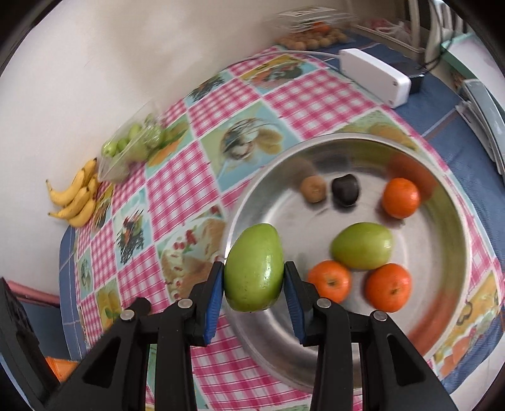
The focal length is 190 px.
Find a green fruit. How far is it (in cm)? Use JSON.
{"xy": [255, 261], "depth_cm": 10.7}
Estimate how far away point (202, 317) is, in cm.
7.3
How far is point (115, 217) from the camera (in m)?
0.326
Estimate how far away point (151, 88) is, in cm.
33.0
